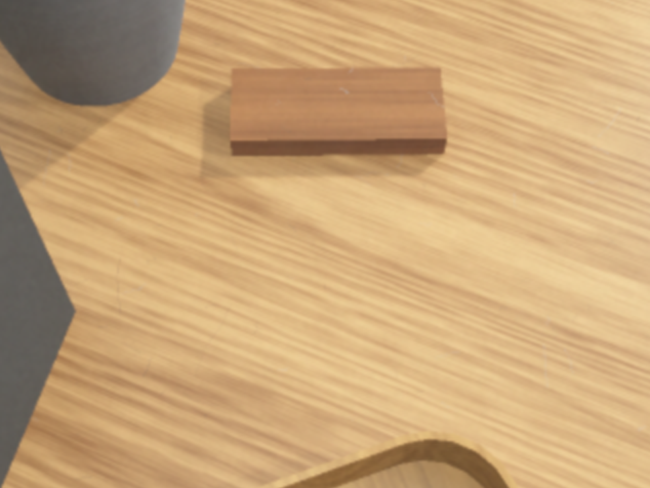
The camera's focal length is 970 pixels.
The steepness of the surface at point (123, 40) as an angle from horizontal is 79°.
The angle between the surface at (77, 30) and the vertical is 9°.
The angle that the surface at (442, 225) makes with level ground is 0°.
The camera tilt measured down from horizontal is 60°.
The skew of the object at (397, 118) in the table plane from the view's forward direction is 87°.
